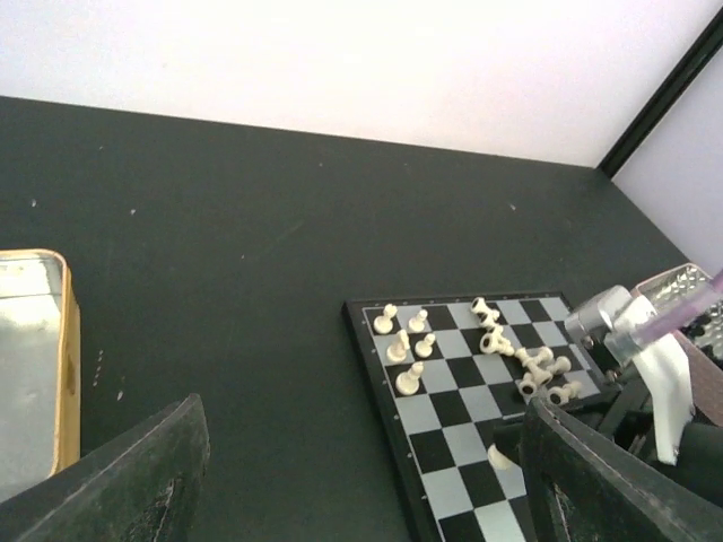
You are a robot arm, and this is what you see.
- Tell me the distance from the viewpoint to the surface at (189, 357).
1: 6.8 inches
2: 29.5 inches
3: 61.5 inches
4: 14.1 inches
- 4
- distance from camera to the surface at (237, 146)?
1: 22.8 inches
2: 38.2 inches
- 1
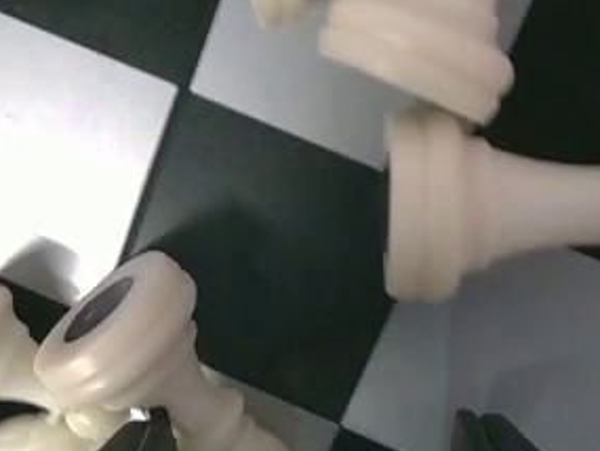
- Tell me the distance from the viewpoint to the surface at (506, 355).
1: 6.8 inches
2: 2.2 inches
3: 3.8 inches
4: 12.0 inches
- 3
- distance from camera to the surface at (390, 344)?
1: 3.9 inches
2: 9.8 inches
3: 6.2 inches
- 1
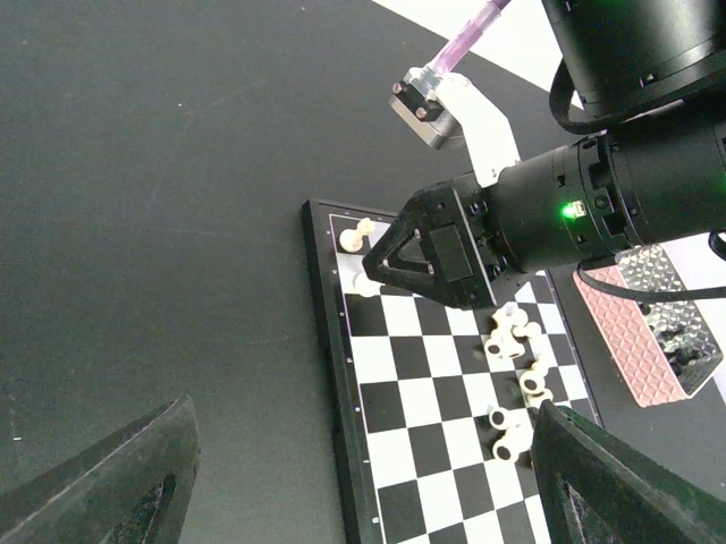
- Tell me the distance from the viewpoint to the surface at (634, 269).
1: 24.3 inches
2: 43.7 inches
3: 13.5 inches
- 1
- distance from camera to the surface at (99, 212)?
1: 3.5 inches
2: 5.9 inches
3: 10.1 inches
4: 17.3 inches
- 3
